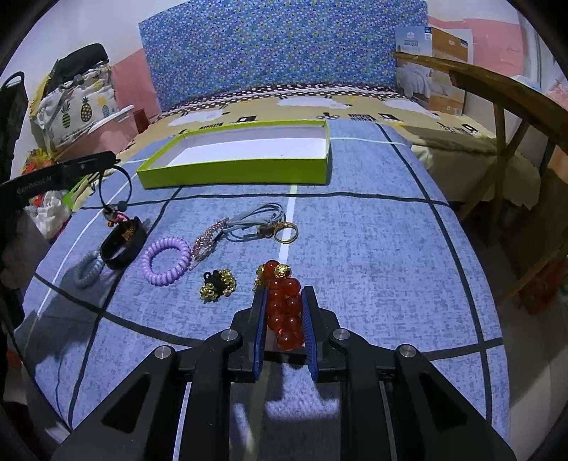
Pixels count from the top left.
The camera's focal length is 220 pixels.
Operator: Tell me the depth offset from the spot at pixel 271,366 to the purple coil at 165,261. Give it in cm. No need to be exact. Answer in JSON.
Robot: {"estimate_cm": 7}
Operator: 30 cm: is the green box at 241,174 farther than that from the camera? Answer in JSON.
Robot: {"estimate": false}
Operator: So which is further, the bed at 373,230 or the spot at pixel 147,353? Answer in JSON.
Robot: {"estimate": "bed at 373,230"}
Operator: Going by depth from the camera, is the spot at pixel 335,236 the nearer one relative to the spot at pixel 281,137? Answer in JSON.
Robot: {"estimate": true}
